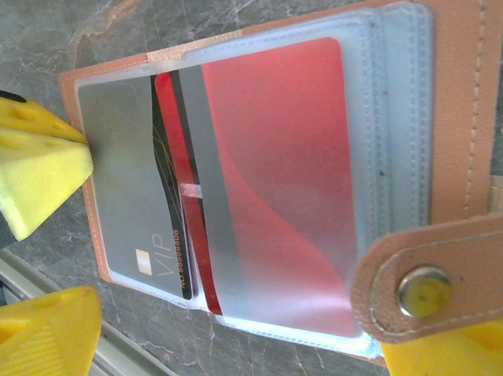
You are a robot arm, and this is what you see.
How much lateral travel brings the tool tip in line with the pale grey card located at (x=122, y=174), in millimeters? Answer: That's 47 mm to the left.
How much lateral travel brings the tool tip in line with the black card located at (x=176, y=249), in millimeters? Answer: That's 24 mm to the left.
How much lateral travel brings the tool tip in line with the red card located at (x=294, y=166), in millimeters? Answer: That's 14 mm to the right.
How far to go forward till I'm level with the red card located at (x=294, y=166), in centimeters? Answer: About 1.0 cm.
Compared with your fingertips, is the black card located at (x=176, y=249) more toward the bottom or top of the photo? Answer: The black card located at (x=176, y=249) is closer to the top edge than the fingertips.
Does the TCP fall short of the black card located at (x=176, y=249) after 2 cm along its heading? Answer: Yes.
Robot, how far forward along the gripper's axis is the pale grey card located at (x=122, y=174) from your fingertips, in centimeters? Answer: 5.1 cm ahead.
